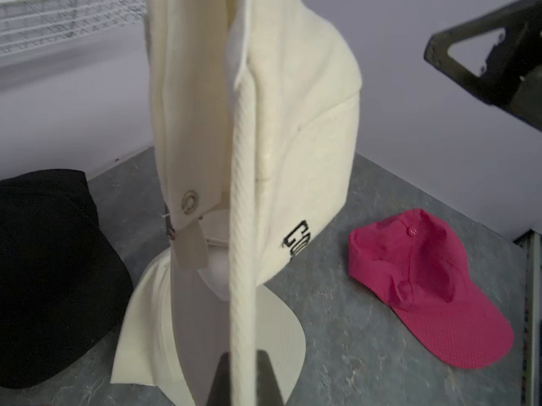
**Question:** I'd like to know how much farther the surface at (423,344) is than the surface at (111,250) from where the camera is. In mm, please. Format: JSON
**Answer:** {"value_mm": 59}

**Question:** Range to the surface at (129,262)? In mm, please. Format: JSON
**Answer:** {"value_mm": 391}

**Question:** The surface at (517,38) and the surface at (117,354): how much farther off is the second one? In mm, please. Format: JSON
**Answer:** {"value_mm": 83}

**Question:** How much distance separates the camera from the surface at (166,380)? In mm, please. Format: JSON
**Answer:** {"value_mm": 305}

